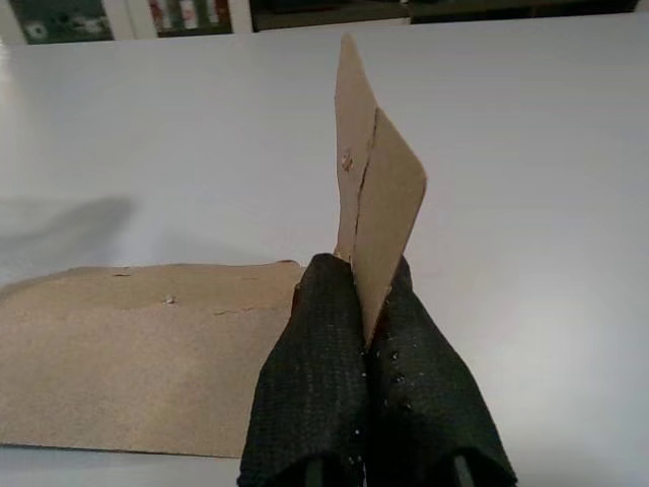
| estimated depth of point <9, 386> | 11.2 cm. |
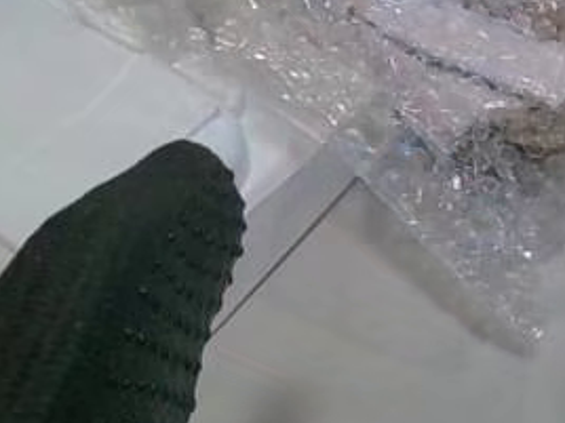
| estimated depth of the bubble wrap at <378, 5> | 23.2 cm. |
